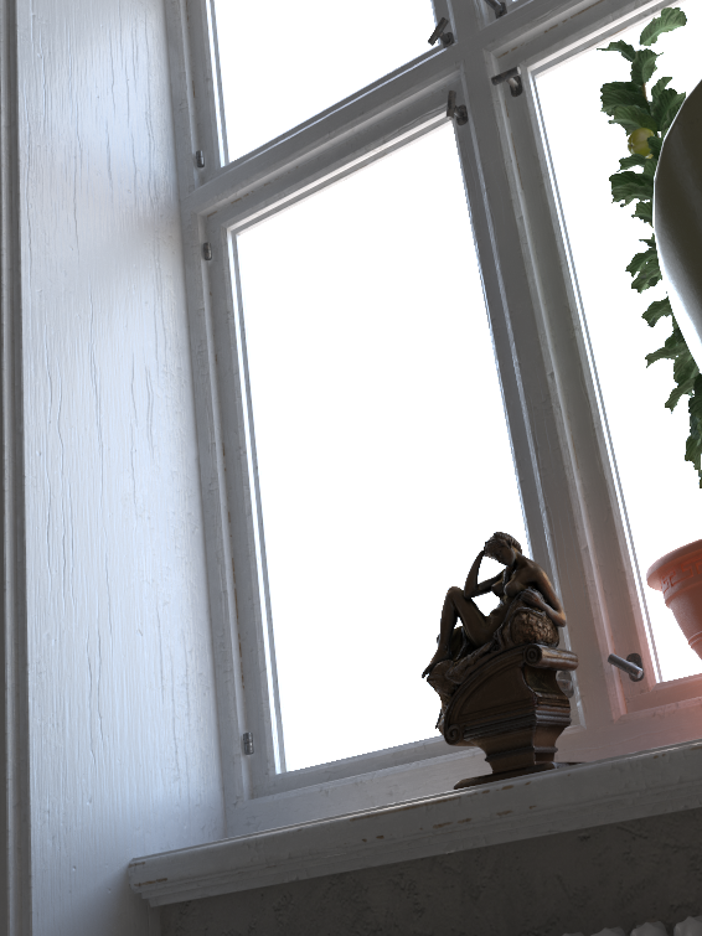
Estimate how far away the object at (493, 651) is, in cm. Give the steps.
Opposite edges: (491, 536), (555, 768)
Physical size ≈ 32.1 cm
Size in pixels = √((555 − 491)² + (768 − 536)²) = 241 px
Focal length ≈ 1100 px
Depth = focal length × physical size ÷ size in pixels = 1100 × 32.1 ÷ 241 = 146.5 cm
